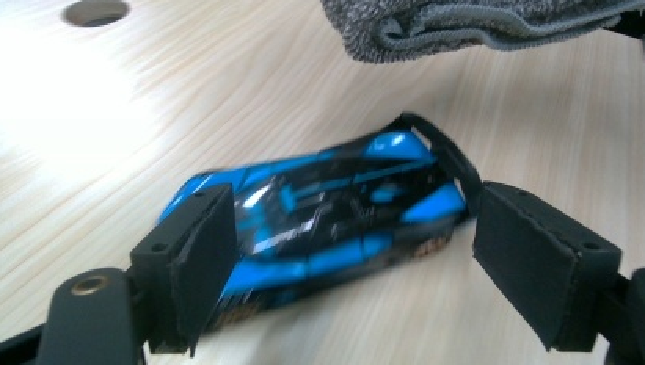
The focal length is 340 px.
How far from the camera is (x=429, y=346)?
0.470ft

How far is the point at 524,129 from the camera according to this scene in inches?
9.07

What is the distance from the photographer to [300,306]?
0.492ft

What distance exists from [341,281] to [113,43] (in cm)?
24.6

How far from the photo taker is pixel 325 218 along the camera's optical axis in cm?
14.2

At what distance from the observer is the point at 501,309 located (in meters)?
0.15

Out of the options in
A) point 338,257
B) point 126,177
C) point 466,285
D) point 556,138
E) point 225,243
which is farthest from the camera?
point 556,138

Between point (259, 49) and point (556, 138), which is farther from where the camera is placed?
point (259, 49)

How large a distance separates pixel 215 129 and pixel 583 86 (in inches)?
11.05

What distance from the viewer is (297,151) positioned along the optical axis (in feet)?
0.67

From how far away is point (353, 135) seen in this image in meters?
0.21

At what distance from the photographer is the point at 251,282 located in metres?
0.13

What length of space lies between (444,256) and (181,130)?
16.7 cm

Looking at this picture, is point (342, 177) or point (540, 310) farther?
point (342, 177)

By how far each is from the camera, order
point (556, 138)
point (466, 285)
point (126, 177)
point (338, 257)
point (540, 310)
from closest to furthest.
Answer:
point (540, 310) → point (338, 257) → point (466, 285) → point (126, 177) → point (556, 138)

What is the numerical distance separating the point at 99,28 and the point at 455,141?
0.916 ft

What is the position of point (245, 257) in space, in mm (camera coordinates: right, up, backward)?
(-31, -30, -137)

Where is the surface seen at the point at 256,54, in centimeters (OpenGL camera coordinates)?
(-5.0, 9.8, -25.9)

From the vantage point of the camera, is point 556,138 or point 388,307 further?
point 556,138

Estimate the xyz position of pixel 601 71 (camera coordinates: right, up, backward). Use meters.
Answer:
(0.234, 0.093, -0.282)

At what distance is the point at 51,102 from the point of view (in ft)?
0.70

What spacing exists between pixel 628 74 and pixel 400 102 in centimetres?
21.0

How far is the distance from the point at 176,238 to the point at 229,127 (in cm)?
15.1
